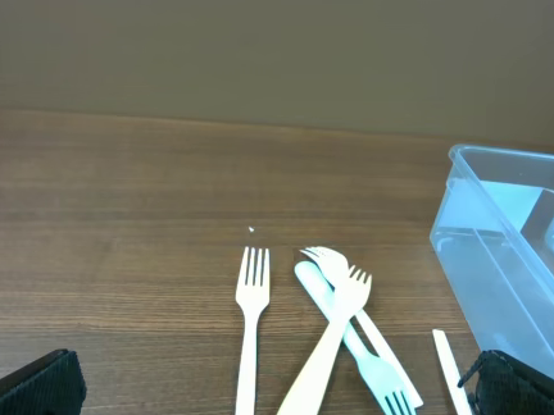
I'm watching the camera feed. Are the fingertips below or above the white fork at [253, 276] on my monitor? below
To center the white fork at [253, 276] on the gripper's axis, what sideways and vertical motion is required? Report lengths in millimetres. left 24 mm; down 123 mm
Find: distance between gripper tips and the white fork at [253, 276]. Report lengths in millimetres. about 259 mm
